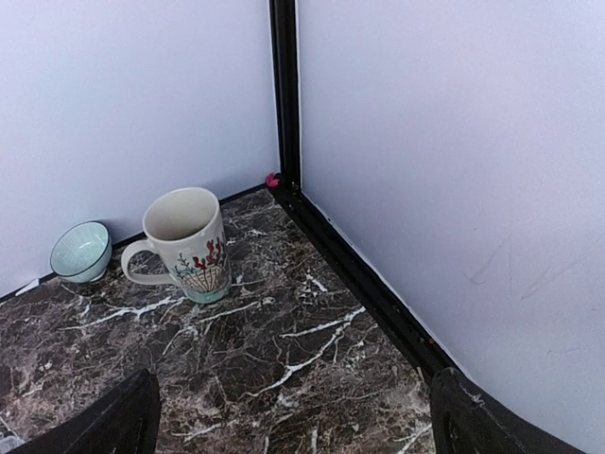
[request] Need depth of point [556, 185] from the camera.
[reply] Roughly 19.7 centimeters
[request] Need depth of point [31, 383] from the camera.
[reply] Roughly 32.6 centimeters
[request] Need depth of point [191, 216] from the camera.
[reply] Roughly 39.4 centimeters
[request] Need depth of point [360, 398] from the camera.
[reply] Roughly 33.2 centimeters
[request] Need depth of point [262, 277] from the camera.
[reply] Roughly 45.8 centimeters
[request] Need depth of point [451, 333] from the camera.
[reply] Roughly 38.4 centimeters
